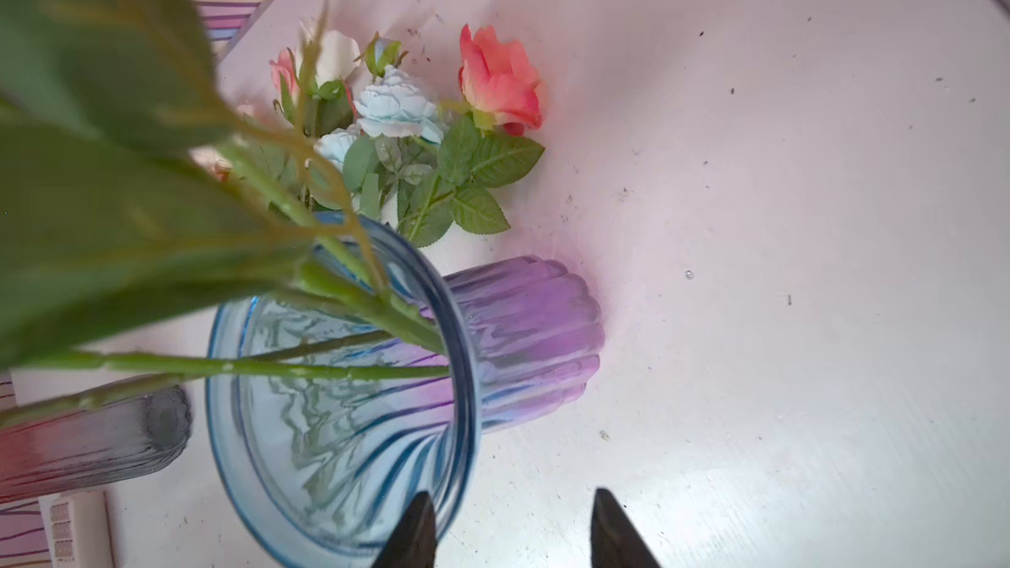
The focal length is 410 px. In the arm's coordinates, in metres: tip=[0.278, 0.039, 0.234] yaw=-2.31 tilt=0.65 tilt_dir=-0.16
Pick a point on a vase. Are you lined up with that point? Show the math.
Vase: at (330, 452)
Where the gripper would land if lowered vertically: (618, 370)
Gap right in the picture: about -0.075 m
Gap up in the picture: about -0.004 m
Picture right, in the arm's axes = (cos(yaw), sin(yaw)) = (cos(-2.31), sin(-2.31)) = (-0.674, -0.739)
Picture up, in the arm's axes = (-sin(yaw), cos(yaw)) = (0.739, -0.674)
Move = gap right * picture right + gap up * picture up = -0.075 * (-0.674, -0.739) + (-0.004) * (0.739, -0.674) = (0.048, 0.058) m
New position = tip + move = (0.278, 0.039) + (0.048, 0.058) = (0.326, 0.097) m
Length of the move = sqrt(0.048^2 + 0.058^2) = 0.075 m
Lined up (within 0.02 m)? 0.075 >= 0.02, so no
